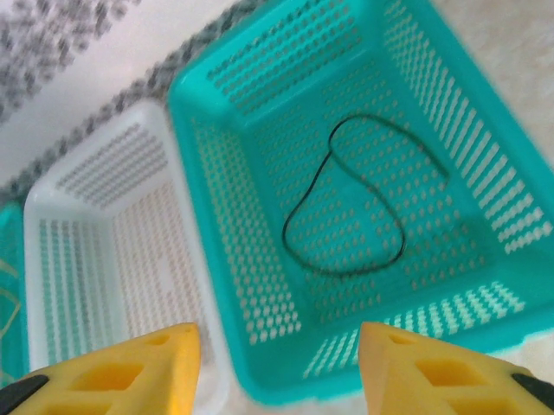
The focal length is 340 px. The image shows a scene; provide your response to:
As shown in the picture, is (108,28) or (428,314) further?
(108,28)

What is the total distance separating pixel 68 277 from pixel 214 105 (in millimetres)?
305

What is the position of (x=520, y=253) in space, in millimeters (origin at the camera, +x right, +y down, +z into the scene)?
(187, 33, 258)

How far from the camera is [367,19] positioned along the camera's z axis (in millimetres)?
364

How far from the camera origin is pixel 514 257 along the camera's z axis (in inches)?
10.64

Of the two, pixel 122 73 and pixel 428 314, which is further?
pixel 122 73

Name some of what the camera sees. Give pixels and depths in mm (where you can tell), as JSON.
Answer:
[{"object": "empty white basket", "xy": [52, 216], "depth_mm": 478}, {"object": "loose black cable", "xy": [346, 207]}]

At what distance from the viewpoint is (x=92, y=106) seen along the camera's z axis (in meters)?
0.435

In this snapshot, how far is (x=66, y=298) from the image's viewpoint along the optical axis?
0.444m

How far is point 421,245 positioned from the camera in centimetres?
32.5

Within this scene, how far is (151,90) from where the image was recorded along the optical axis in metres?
0.441

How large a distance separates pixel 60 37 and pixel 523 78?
1.511 feet

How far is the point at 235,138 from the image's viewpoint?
1.408 ft

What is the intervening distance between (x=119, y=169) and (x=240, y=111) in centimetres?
19.1

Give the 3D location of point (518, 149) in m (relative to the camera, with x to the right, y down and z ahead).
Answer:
(0.157, -0.040, 0.220)

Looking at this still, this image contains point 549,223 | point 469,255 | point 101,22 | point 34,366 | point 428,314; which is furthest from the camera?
point 34,366

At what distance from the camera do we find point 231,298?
295 mm

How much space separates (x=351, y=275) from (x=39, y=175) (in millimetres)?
488
